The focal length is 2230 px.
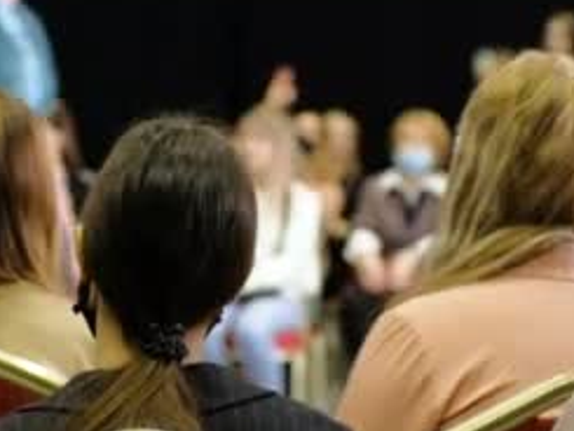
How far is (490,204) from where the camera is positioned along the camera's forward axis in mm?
2907

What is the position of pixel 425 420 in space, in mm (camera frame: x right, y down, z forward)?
(169, 250, 2734)

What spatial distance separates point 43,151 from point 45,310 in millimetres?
247

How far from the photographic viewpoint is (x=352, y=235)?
29.3ft

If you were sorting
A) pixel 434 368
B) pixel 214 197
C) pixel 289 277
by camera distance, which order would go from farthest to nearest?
pixel 289 277, pixel 434 368, pixel 214 197

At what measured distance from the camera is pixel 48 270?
3171 mm

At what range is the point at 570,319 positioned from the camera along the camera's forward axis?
9.07ft

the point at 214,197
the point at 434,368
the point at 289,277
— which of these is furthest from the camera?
the point at 289,277

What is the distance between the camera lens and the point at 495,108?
2926 millimetres

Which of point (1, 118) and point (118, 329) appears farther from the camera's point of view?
point (1, 118)

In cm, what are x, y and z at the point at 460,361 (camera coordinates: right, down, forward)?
(21, 18, 273)

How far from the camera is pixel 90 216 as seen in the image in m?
2.19

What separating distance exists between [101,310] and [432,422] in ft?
2.22

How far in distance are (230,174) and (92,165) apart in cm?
1043

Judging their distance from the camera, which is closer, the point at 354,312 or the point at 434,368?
the point at 434,368

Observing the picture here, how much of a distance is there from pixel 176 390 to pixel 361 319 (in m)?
6.88

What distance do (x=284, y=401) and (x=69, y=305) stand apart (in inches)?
41.3

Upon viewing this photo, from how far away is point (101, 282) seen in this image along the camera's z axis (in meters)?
2.17

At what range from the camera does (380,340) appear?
278cm

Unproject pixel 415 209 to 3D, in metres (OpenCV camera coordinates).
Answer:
(0.51, -0.02, 8.81)

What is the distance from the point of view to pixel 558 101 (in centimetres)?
290

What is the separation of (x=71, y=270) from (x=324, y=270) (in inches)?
229
